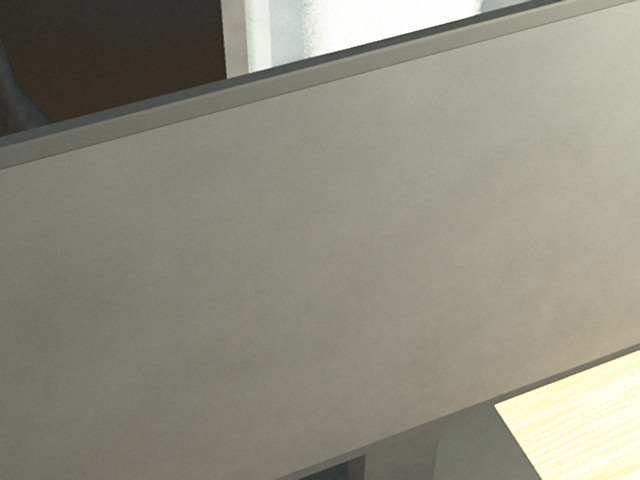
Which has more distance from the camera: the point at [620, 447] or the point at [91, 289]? The point at [620, 447].
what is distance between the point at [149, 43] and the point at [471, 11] ~33.1 centimeters.
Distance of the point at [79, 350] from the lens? ~48.1 centimeters.
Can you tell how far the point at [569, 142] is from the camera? ~52.3 centimeters.
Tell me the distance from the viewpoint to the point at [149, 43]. ~105.6 centimeters.
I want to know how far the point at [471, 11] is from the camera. ~93.4 centimeters.
